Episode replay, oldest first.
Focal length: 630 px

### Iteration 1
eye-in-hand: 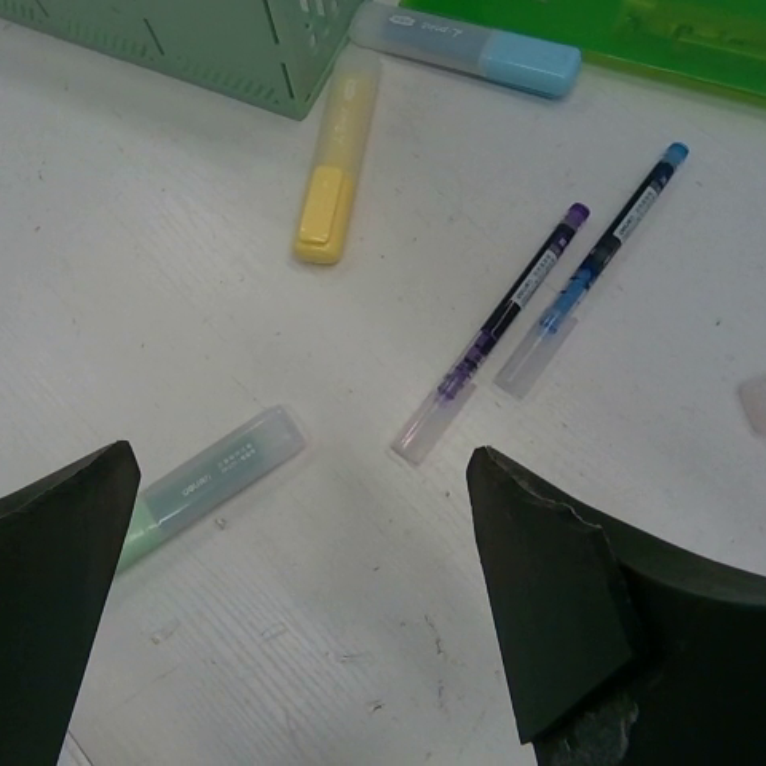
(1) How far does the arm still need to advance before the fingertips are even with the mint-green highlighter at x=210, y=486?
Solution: It's 62 millimeters.
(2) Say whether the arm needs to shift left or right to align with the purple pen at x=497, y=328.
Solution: Right, that's it.
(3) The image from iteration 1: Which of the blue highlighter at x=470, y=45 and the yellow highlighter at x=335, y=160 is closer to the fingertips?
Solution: closer: the yellow highlighter

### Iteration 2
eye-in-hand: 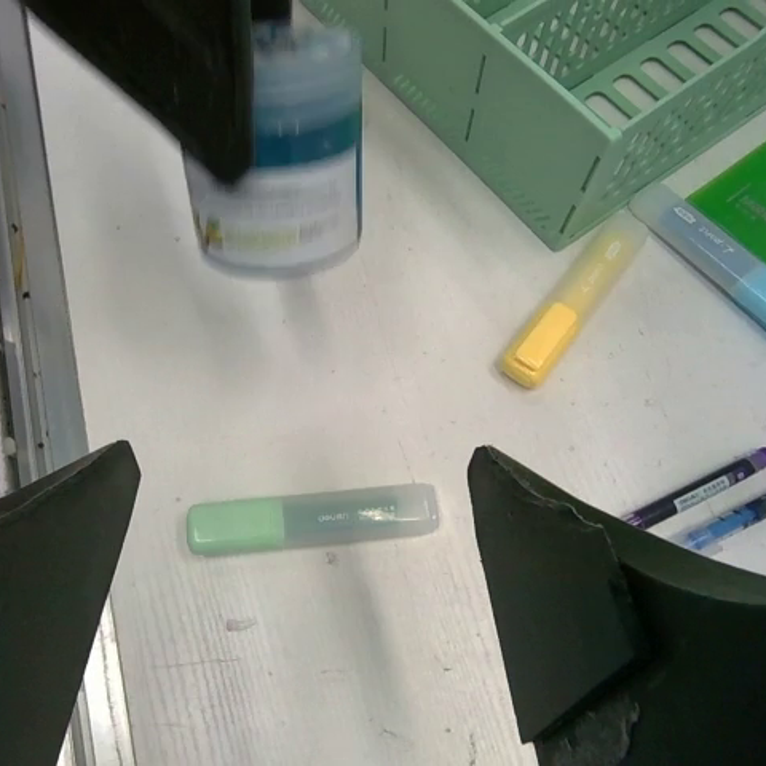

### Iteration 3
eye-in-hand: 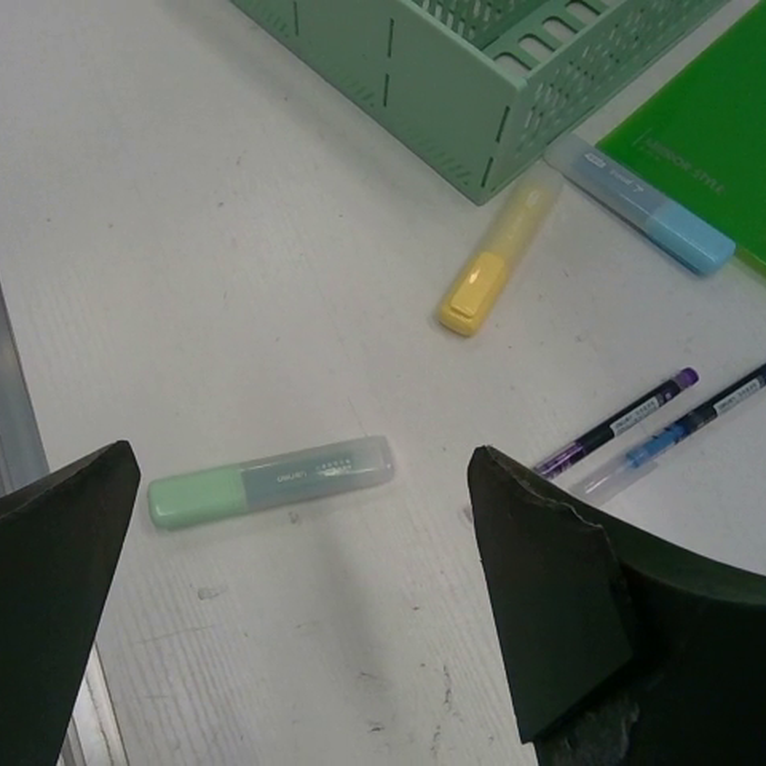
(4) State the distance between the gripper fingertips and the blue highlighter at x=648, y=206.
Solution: It's 298 millimeters.
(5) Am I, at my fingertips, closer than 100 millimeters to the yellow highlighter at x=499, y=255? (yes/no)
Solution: No

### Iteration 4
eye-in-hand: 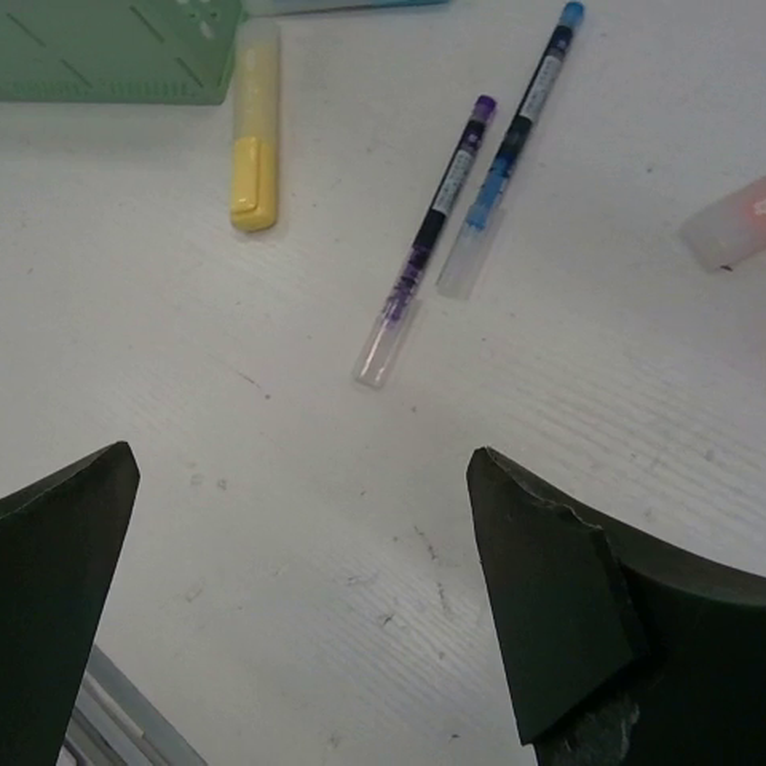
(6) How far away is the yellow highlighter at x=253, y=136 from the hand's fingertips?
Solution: Around 226 millimeters to the yellow highlighter at x=253, y=136.

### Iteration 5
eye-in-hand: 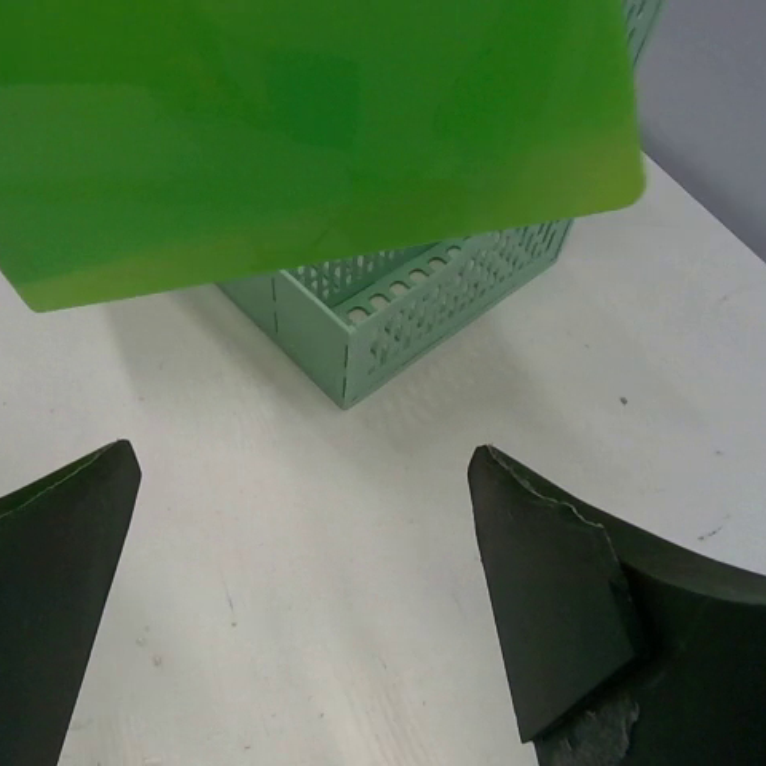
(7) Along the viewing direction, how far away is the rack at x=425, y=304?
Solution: 444 millimeters from the camera.
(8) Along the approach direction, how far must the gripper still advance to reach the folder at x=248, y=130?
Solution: Approx. 102 millimeters.
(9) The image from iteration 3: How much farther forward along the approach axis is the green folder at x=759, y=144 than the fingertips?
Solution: Approx. 272 millimeters.
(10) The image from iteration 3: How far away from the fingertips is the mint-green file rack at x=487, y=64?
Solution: The fingertips are 236 millimeters from the mint-green file rack at x=487, y=64.
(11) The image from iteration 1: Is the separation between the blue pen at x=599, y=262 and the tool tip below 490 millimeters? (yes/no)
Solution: Yes
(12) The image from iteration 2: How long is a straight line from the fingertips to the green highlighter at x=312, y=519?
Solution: 150 millimeters in a straight line.
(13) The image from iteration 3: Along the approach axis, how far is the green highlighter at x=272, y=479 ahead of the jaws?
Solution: 76 millimeters or so.
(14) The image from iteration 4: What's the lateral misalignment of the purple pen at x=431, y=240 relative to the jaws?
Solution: For the purple pen at x=431, y=240: 52 millimeters to the right.
